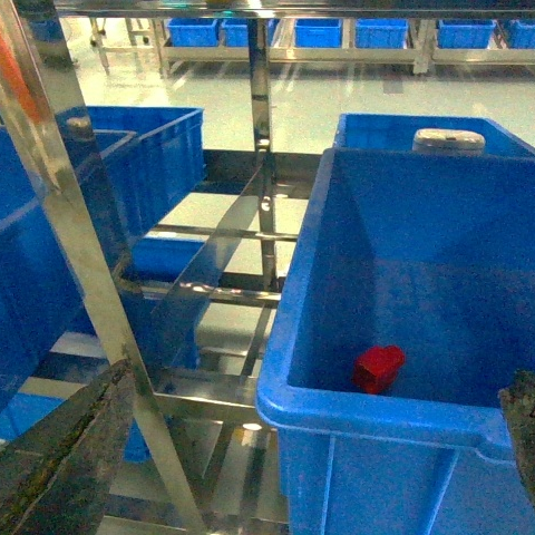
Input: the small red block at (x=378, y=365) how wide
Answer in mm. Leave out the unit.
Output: 60
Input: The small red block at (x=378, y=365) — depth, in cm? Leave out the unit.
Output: 45.6
